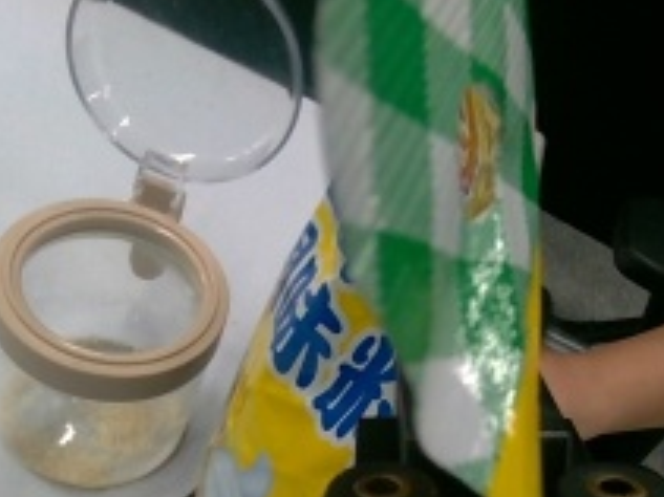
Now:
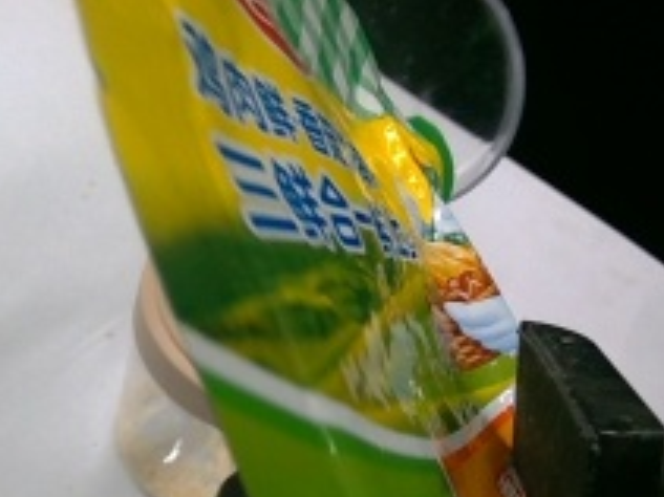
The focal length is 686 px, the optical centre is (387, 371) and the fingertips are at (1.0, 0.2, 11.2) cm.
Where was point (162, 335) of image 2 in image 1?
[22, 331]
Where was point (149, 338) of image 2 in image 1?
[10, 335]
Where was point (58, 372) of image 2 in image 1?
out of view
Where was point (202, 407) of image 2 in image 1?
[81, 387]
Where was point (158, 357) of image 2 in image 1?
[25, 350]
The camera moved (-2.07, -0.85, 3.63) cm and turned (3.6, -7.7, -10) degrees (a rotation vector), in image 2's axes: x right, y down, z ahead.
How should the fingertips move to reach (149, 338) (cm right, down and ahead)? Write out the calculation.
Same point in image 1: (10, 335)
Lens distortion: small, but the point shifts too little to triangulate reliably
Estimated depth ≈ 19.6 cm
Right of the camera = (x - centre x) × depth / focal length = (149 - 387) × 19.6 / 686 = -6.8 cm
Down from the camera = (y - centre y) × depth / focal length = (338 - 371) × 19.6 / 686 = -0.9 cm
Offset = (right, down, depth) - fingertips = (-6.8, -0.9, 19.6) - (1.0, 0.2, 11.2) = (-7.8, -1.1, 8.4) cm
Between the fingers? no
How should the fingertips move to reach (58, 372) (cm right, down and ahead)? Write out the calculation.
Same point in image 1: out of view, so can't triangulate
Estimated depth ≈ 27.3 cm
Right of the camera = (x - centre x) × depth / focal length = (58 - 387) × 27.3 / 686 = -13.1 cm
Down from the camera = (y - centre y) × depth / focal length = (372 - 371) × 27.3 / 686 = 0.0 cm
Offset = (right, down, depth) - fingertips = (-13.1, 0.0, 27.3) - (1.0, 0.2, 11.2) = (-14.1, -0.2, 16.1) cm
Between the fingers? no
